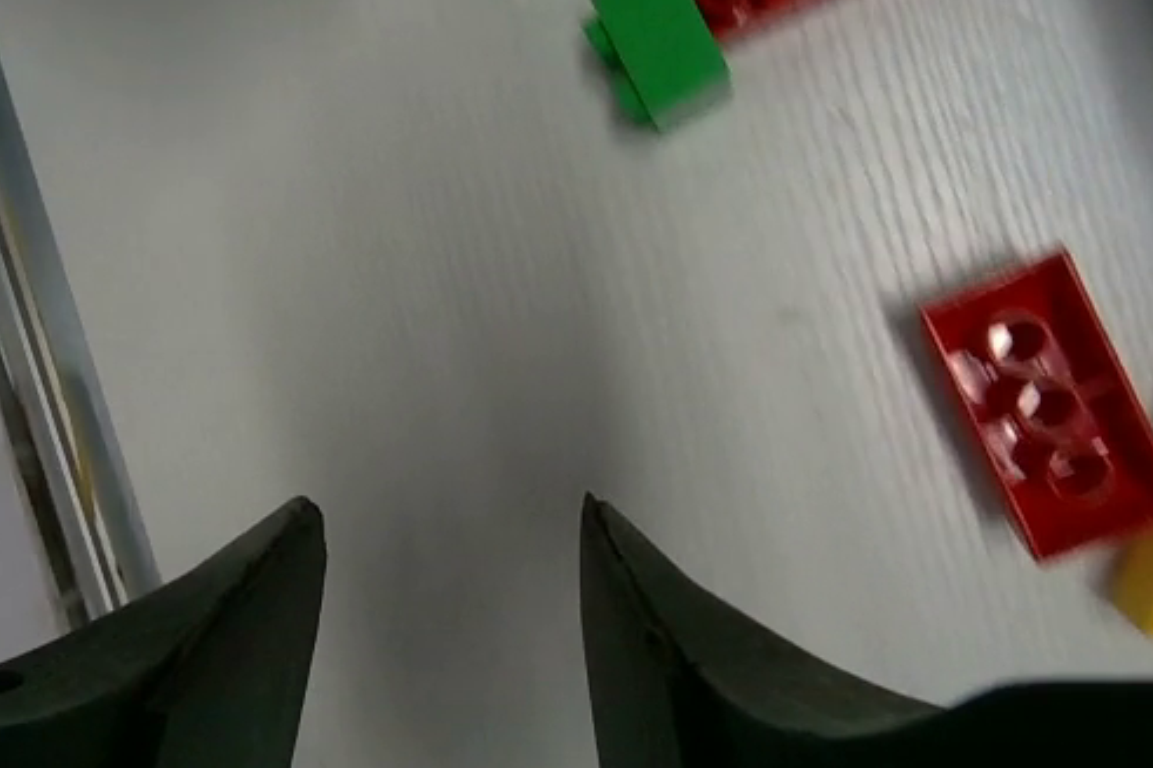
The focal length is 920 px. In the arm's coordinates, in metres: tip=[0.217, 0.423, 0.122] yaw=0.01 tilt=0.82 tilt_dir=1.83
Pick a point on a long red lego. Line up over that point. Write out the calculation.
Long red lego: pixel (1043, 391)
Where the gripper would land: (565, 440)
Error right in the image: about 0.109 m
Error up in the image: about 0.018 m
Image right, in the arm's axes = (cos(yaw), sin(yaw)) = (cos(0.01), sin(0.01)) = (1.000, 0.010)
Image up, in the arm's axes = (-sin(yaw), cos(yaw)) = (-0.010, 1.000)
Move = error right * image right + error up * image up = 0.109 * (1.000, 0.010) + 0.018 * (-0.010, 1.000) = (0.109, 0.019) m
Goal = tip + move = (0.217, 0.423) + (0.109, 0.019) = (0.326, 0.442) m
Distance to move = sqrt(0.109^2 + 0.019^2) = 0.111 m
Lined up already (within 0.02 m)? 0.111 >= 0.02, so no
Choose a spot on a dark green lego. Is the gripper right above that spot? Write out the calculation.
Dark green lego: pixel (653, 38)
Where the gripper would land: (565, 440)
Error right in the image: about 0.025 m
Error up in the image: about 0.094 m
Image right, in the arm's axes = (cos(yaw), sin(yaw)) = (cos(0.01), sin(0.01)) = (1.000, 0.010)
Image up, in the arm's axes = (-sin(yaw), cos(yaw)) = (-0.010, 1.000)
Move = error right * image right + error up * image up = 0.025 * (1.000, 0.010) + 0.094 * (-0.010, 1.000) = (0.024, 0.094) m
Goal = tip + move = (0.217, 0.423) + (0.024, 0.094) = (0.241, 0.517) m
Distance to move = sqrt(0.024^2 + 0.094^2) = 0.097 m
Lined up (within 0.02 m)? 0.097 >= 0.02, so no
